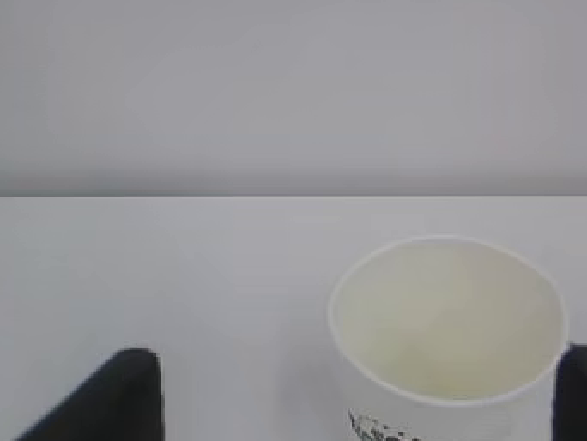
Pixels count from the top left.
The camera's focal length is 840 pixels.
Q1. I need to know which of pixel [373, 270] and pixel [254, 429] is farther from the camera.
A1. pixel [254, 429]

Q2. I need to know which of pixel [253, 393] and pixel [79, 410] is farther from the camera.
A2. pixel [253, 393]

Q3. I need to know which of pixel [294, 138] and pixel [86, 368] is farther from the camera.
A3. pixel [294, 138]

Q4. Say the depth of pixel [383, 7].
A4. approx. 47.3 cm

